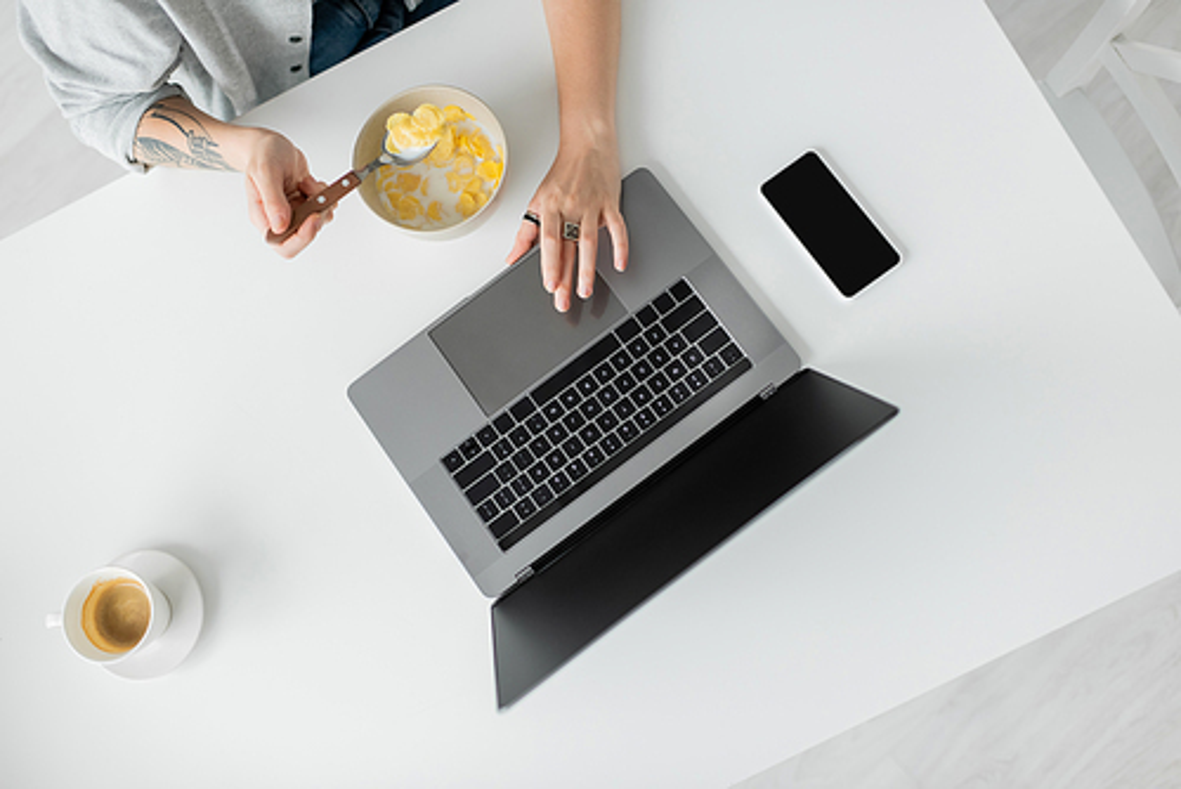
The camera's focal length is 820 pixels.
Q: Depth of the bowl of cornflakes @ x=442, y=171 from the viewer? A rough figure will do. Don't use digits.
A: seventy-seven centimetres
Q: Depth of the laptop keyboard @ x=594, y=414 from the viewer? A rough figure will do. Don't use digits.
A: seventy-six centimetres
Q: Depth of the laptop @ x=572, y=398 from the viewer? A rough figure will do. Don't use digits.
A: seventy-six centimetres
